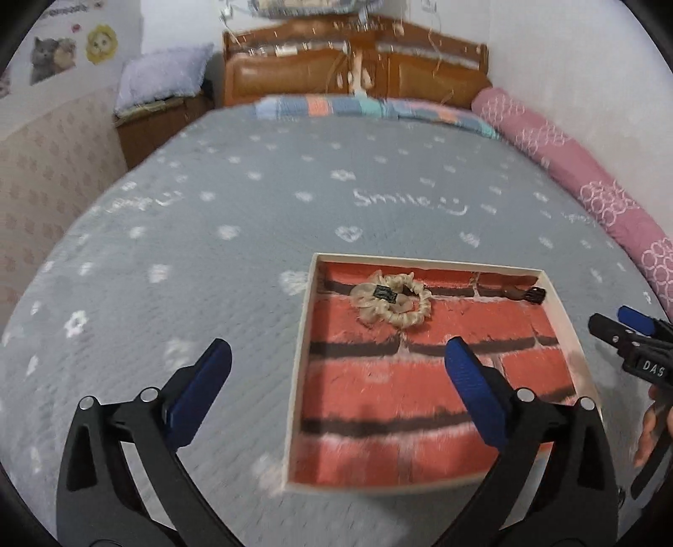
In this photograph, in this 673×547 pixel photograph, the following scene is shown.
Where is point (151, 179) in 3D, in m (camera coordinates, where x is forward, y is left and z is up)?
(0.548, 0.506, 0.240)

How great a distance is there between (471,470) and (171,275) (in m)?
0.414

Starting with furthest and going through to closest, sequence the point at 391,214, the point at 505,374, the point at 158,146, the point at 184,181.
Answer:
the point at 158,146
the point at 184,181
the point at 391,214
the point at 505,374

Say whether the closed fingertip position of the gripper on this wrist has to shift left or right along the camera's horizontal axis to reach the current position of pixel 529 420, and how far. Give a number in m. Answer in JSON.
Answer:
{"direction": "right", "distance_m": 0.057}

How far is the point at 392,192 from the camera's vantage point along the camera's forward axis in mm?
494

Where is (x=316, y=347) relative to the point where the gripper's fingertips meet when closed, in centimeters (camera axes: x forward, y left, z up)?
(11.5, 2.0, -4.3)

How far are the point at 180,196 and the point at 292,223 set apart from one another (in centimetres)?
28.5

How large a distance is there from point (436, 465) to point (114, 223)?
66.5cm

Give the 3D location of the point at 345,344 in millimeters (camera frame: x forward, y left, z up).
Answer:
(251, -9, -76)

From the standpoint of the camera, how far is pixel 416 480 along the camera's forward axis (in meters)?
0.152

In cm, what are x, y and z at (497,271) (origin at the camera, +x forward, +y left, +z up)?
(30.0, -21.4, -0.4)

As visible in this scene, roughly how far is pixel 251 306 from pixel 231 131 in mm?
866

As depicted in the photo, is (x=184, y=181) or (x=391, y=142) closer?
(x=184, y=181)

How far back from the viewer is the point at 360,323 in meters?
0.268

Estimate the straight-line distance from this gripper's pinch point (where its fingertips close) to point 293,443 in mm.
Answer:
107

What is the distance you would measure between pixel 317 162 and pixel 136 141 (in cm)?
145.7

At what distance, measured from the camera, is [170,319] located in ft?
0.842

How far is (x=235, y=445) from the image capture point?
0.171 m

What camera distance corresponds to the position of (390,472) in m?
0.159

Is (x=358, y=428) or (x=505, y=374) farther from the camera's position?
(x=505, y=374)

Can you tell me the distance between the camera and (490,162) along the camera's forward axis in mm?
737

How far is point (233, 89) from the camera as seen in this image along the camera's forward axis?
4.059 feet

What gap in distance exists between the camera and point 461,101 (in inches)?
49.83

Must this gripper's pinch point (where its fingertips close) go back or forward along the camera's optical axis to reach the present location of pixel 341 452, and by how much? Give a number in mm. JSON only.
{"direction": "forward", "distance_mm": 43}

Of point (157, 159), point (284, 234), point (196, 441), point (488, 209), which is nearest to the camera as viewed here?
point (196, 441)

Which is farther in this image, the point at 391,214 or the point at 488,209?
the point at 488,209

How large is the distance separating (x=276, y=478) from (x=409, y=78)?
5.869ft
